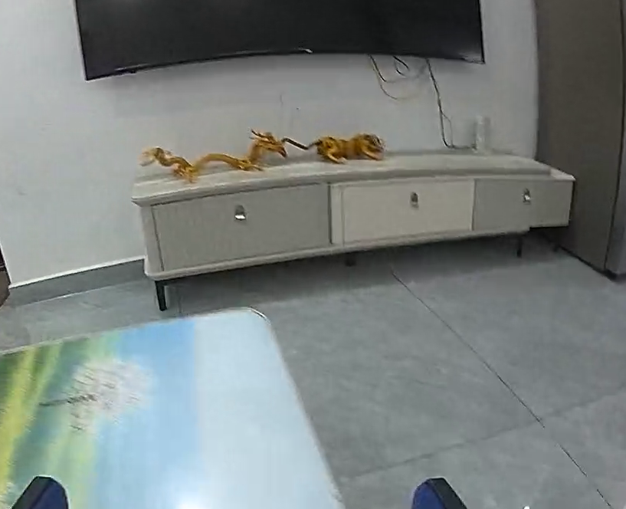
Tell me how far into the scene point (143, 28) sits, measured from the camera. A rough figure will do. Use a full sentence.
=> The z-distance from the camera to point (143, 28) is 5 ft.
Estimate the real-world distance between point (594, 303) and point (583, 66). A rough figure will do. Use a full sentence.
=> The distance of point (594, 303) from point (583, 66) is about 3 ft.
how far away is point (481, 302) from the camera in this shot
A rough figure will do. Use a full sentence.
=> The z-distance from the camera to point (481, 302) is 5 ft.
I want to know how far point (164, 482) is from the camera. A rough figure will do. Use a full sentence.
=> The depth of point (164, 482) is 1 ft.
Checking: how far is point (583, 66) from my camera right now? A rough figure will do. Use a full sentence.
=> In camera coordinates, point (583, 66) has a depth of 6 ft.
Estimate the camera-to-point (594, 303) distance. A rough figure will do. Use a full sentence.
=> The distance from the camera to point (594, 303) is 5 ft.
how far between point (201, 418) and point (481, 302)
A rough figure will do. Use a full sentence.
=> The distance of point (201, 418) from point (481, 302) is about 5 ft.
